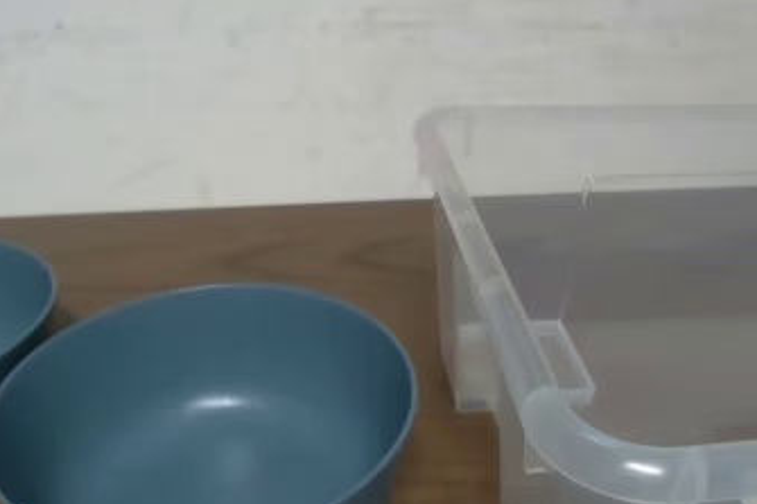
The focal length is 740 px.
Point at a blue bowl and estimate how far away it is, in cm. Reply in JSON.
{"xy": [193, 441], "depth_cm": 34.5}
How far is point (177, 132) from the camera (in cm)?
56.9
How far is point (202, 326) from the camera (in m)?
0.355
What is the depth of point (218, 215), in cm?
58.3
